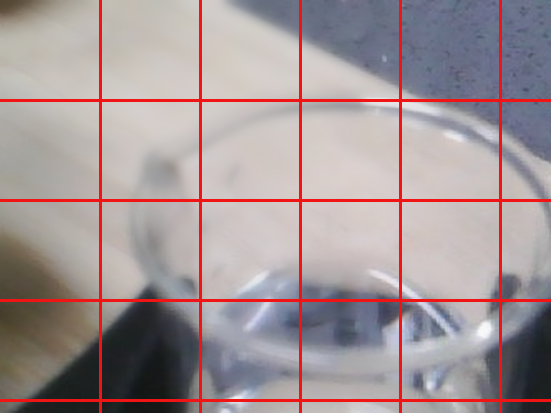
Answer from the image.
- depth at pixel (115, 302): 27.1 cm
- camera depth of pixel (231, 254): 15.4 cm
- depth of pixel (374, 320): 15.0 cm
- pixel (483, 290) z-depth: 15.4 cm
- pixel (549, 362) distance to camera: 9.1 cm
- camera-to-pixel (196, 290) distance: 14.6 cm
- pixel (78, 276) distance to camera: 27.6 cm
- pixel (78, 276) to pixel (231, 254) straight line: 13.5 cm
